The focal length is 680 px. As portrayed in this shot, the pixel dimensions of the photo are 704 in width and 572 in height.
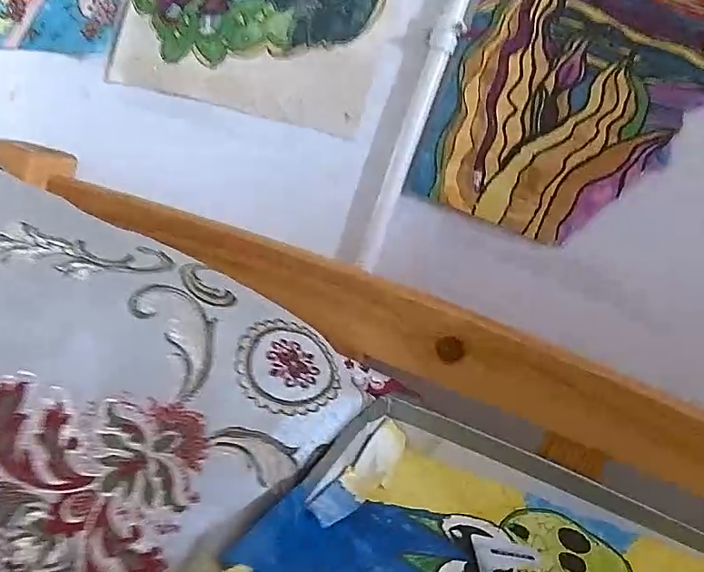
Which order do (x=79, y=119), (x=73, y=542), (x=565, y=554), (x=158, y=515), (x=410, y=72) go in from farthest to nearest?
(x=79, y=119) → (x=410, y=72) → (x=565, y=554) → (x=158, y=515) → (x=73, y=542)

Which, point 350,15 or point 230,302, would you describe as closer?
point 230,302

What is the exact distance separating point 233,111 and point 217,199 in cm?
8.0

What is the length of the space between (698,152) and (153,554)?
46.0 centimetres

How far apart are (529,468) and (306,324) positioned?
0.602 feet

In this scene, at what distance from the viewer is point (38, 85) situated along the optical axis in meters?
0.638

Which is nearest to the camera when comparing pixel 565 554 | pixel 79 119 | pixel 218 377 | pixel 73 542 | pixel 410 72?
pixel 73 542

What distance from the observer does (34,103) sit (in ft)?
2.100

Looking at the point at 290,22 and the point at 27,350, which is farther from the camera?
the point at 290,22

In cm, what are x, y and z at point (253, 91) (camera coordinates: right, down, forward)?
(-8.4, -17.2, 56.6)

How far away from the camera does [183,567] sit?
0.932 feet

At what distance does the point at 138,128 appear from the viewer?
0.602 m

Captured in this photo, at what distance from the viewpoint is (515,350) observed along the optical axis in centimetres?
45.0

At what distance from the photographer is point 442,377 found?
0.464 m

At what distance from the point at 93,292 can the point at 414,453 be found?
0.241 meters

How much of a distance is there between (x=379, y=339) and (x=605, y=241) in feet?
0.621

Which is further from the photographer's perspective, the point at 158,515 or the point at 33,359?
the point at 33,359

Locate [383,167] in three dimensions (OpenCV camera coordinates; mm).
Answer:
(25, -96, 535)

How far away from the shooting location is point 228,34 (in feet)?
1.862

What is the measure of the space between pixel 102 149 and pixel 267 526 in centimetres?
44.8

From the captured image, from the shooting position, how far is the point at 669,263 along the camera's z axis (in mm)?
475

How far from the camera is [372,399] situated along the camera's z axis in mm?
444

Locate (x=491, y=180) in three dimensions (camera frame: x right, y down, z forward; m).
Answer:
(0.106, -0.084, 0.511)
